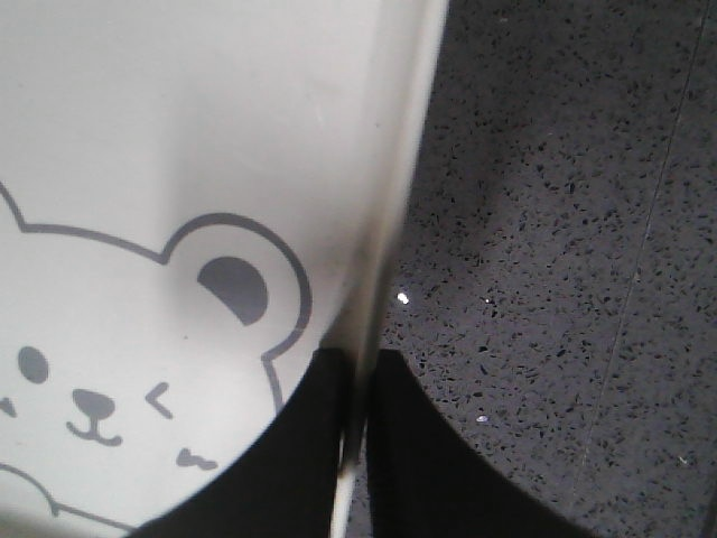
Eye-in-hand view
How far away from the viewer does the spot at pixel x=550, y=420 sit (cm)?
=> 23.4
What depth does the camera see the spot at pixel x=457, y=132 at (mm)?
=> 228
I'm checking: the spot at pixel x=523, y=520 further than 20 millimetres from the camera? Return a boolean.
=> true
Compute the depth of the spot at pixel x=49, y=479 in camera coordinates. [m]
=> 0.146
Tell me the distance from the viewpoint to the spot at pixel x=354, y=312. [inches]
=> 4.8
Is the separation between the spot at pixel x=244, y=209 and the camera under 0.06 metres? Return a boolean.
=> false
